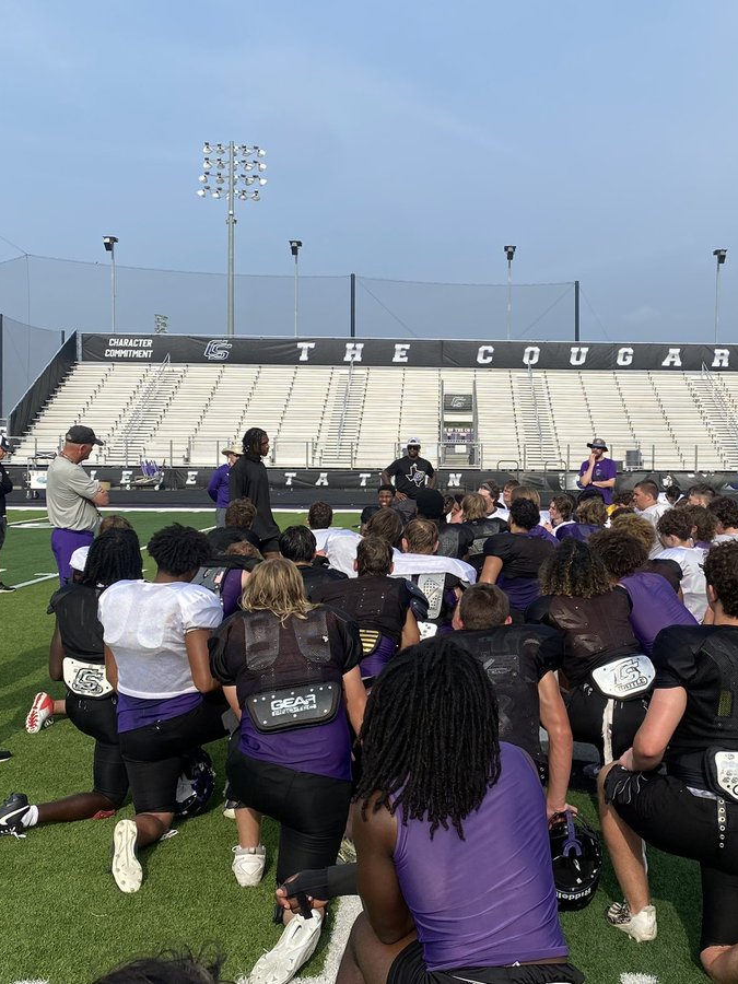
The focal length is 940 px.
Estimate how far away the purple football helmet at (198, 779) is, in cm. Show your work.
Endpoints: (200, 748), (191, 818)
Actual span ≈ 36.1 cm
Span in the image = √((200 − 191)² + (818 − 748)²) = 71 px
Depth = focal length × actual span / span in the image = 940 × 36.1 / 71 = 477.9 cm
